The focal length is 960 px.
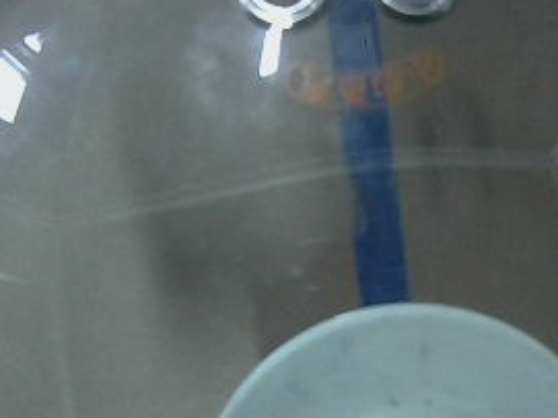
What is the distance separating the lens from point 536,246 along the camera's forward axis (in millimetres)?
204

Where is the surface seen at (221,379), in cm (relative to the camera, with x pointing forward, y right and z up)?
(21.0, -1.3, -3.7)

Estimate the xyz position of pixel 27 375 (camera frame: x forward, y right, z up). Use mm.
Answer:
(214, -55, -37)

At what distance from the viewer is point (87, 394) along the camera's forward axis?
0.701ft

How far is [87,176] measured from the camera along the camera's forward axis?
21.0cm

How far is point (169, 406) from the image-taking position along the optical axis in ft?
0.693

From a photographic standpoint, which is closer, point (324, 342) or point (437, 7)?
point (324, 342)

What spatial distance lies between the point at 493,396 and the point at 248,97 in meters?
0.088

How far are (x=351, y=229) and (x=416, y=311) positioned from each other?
0.173ft

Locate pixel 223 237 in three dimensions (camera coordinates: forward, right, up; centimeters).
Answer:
(20.9, -1.2, -0.6)

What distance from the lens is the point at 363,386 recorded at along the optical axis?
15.1 cm

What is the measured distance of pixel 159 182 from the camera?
0.209 meters

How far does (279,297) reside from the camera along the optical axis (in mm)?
209

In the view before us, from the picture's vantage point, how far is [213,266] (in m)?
0.210

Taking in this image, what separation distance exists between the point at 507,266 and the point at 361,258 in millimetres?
32

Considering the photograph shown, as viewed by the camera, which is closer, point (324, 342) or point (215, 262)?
point (324, 342)

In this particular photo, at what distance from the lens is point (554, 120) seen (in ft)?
0.666

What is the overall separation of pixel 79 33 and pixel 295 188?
0.055 metres

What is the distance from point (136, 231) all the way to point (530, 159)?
8.6cm

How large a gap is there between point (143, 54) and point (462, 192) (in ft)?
0.241
